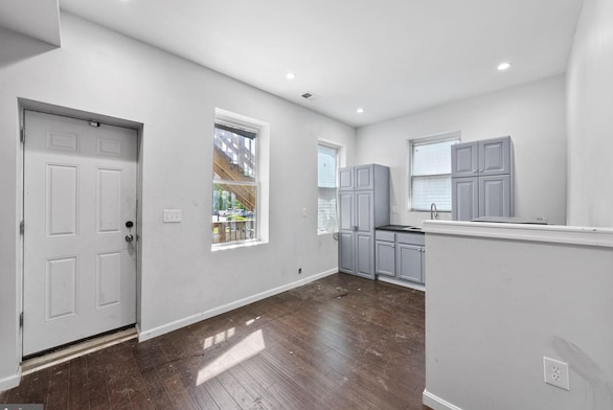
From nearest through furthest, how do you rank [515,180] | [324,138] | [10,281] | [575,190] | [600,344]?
1. [600,344]
2. [10,281]
3. [575,190]
4. [515,180]
5. [324,138]

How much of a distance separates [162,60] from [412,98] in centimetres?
328

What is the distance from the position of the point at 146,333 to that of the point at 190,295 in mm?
484

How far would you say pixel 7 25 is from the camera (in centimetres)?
177

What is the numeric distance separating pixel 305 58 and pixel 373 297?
3094mm

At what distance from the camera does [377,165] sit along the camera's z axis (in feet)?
14.2

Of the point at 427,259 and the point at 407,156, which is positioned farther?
the point at 407,156

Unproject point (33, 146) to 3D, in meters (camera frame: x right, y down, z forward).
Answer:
(-2.22, -0.47, 2.05)

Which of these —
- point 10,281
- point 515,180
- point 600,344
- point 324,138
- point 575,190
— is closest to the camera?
point 600,344

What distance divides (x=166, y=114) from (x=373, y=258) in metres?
3.55

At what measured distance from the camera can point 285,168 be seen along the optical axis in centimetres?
370

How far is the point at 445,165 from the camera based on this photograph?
4163mm

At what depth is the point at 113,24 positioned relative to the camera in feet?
7.14

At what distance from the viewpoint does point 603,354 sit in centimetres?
111

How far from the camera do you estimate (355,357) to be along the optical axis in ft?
7.02

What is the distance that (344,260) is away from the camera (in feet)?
15.1

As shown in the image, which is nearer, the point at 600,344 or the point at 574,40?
the point at 600,344

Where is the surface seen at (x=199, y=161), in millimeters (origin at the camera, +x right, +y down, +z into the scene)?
(-1183, -479, 2782)

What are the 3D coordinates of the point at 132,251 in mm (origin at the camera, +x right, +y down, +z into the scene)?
(-1750, 468, 2536)

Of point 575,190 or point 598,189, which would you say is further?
point 575,190

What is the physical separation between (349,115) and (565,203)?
3.16 m

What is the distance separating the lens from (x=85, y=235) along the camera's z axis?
89.5 inches

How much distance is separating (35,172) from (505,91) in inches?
209
